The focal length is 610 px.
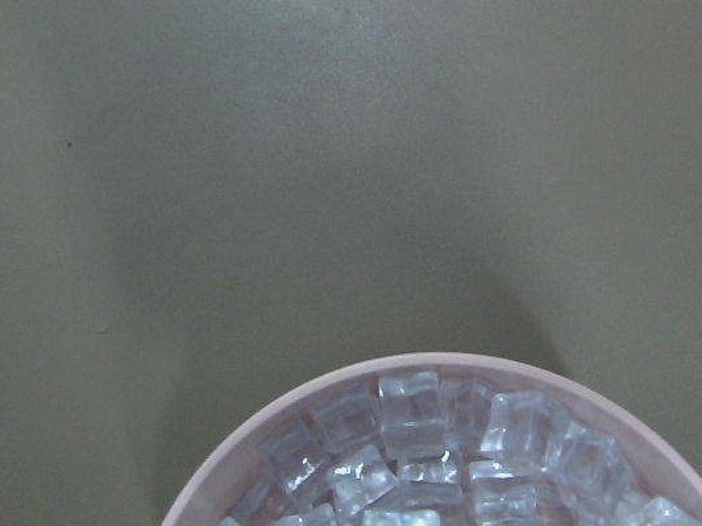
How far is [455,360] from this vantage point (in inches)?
7.69

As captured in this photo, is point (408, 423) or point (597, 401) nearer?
point (597, 401)

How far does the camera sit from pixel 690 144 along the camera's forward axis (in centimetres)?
29.0

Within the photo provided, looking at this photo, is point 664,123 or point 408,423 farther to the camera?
point 664,123

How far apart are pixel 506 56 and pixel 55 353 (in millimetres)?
267

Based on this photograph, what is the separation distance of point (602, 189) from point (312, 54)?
0.515 feet

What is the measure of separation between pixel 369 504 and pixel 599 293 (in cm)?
14.9

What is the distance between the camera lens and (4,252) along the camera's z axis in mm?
308

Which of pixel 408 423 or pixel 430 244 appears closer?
pixel 408 423

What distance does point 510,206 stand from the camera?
29.3 cm

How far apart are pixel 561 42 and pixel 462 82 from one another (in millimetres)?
52

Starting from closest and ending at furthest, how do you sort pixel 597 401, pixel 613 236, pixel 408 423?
pixel 597 401, pixel 408 423, pixel 613 236

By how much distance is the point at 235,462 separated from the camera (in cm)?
21.0

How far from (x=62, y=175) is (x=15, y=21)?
0.09 m

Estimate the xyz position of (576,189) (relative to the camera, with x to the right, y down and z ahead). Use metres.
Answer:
(0.108, -0.036, 0.292)

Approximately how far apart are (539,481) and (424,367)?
0.07 metres

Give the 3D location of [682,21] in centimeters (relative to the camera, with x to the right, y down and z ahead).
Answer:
(16.3, -11.8, 29.4)

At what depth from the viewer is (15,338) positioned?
304mm

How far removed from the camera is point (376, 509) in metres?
0.22

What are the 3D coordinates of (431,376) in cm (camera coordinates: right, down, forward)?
(2.7, 3.8, 20.4)

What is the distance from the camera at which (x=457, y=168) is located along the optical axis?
29.6cm

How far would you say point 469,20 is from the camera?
30.1 centimetres

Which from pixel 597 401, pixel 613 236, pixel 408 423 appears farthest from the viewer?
pixel 613 236
